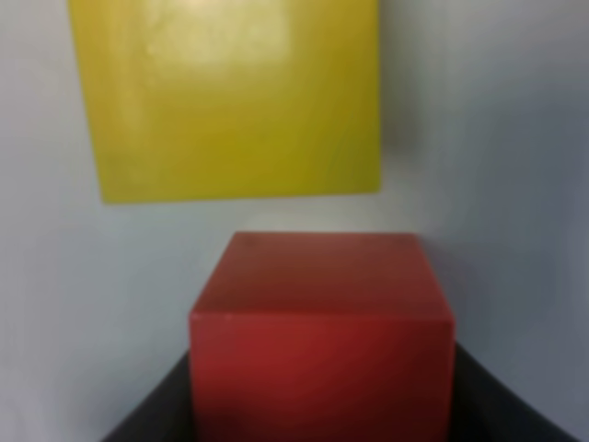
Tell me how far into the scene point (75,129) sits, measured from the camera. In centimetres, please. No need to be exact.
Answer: 11cm.
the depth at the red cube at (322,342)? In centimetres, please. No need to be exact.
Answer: 9cm.
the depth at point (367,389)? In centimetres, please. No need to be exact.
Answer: 9cm.
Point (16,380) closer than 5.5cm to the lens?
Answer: No.
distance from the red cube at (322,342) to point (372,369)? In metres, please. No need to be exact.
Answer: 0.01m.
